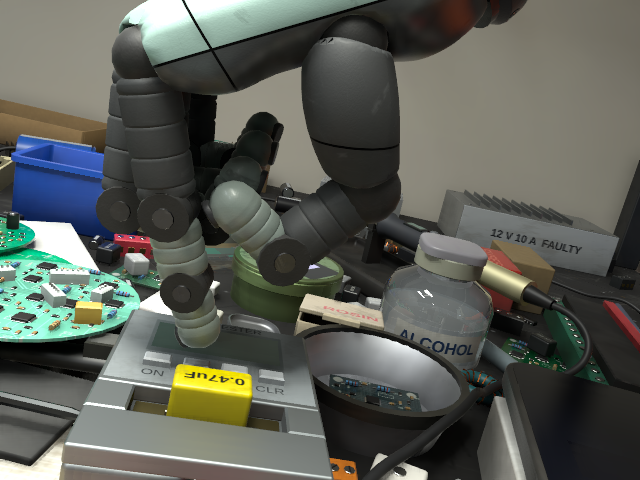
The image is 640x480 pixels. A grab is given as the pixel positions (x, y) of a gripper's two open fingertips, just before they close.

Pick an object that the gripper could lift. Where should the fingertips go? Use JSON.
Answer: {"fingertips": [[207, 358], [211, 458]]}

